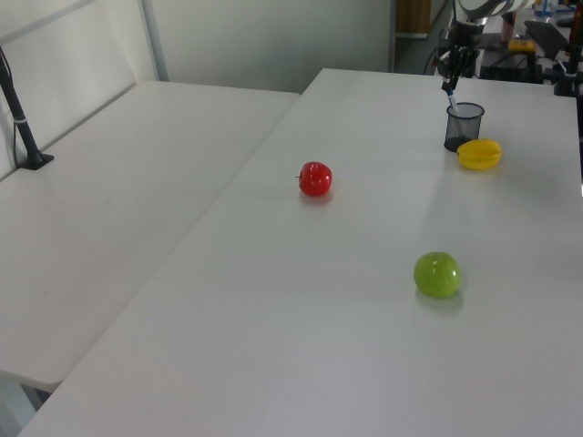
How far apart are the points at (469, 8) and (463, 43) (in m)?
0.172
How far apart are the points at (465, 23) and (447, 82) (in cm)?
15.4
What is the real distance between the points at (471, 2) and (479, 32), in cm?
18.1
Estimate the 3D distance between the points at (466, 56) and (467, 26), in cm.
7.8
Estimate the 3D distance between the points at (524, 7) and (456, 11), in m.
0.149
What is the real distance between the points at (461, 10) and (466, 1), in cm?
13.4
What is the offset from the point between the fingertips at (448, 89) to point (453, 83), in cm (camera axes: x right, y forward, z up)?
0.9, -0.8, 1.4
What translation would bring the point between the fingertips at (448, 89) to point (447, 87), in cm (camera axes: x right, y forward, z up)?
-0.7, -1.8, 0.0
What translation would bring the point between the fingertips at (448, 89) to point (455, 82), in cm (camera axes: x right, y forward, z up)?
1.4, -1.6, 1.4
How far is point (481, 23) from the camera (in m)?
1.238
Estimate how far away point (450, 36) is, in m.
1.290
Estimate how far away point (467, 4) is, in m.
1.105
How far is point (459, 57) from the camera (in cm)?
131.0
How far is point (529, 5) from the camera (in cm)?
114.6
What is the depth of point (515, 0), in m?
1.105
